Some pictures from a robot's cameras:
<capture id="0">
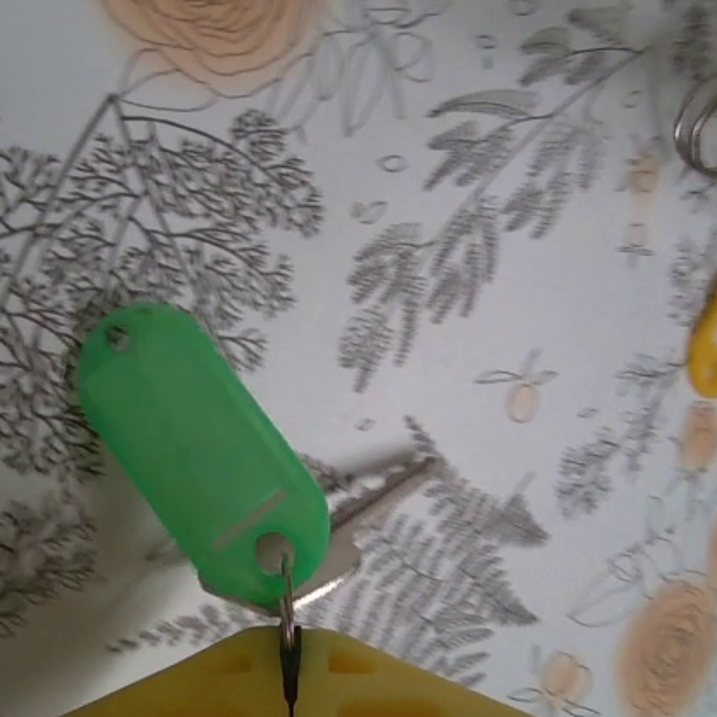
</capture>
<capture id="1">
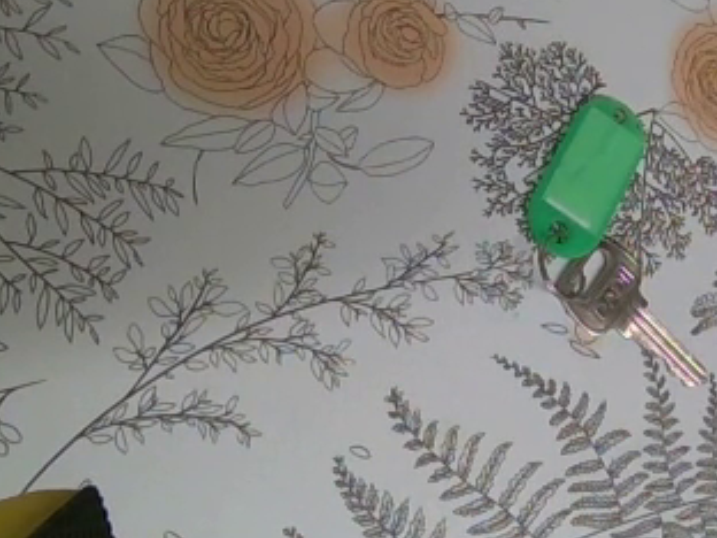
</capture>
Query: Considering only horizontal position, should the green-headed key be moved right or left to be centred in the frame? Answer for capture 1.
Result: left
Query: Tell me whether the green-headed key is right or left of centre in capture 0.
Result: left
